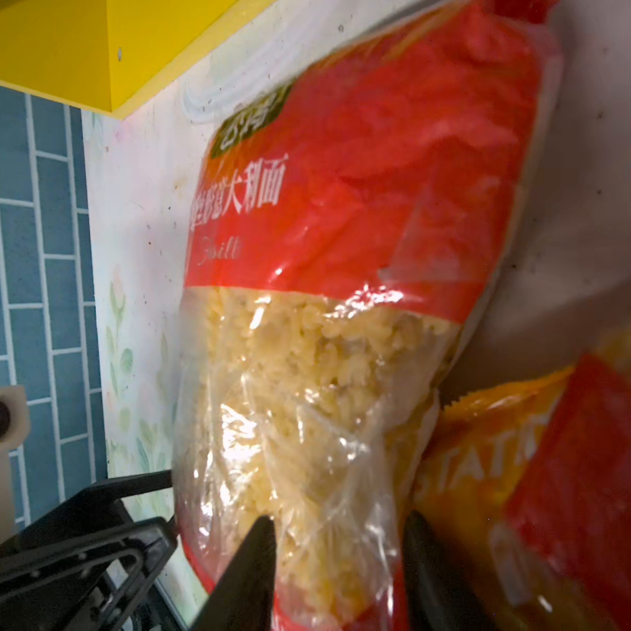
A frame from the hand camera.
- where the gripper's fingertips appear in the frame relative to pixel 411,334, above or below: below
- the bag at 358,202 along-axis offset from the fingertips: 0.9 in
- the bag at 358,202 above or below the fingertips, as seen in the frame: above
